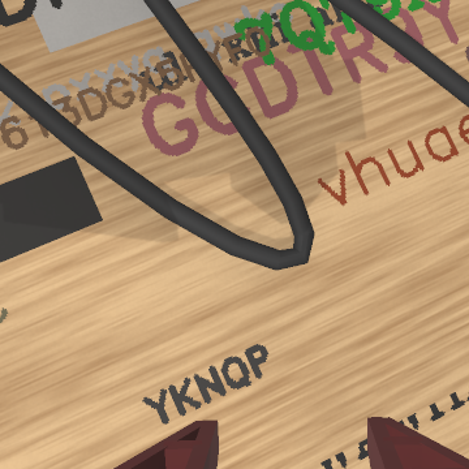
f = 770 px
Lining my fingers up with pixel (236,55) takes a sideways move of 15 mm left.
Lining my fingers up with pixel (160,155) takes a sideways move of 35 mm left.
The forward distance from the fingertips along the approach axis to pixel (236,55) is 92 mm.
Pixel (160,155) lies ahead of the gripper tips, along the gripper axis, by 77 mm.
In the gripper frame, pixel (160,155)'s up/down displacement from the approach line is 40 mm up.
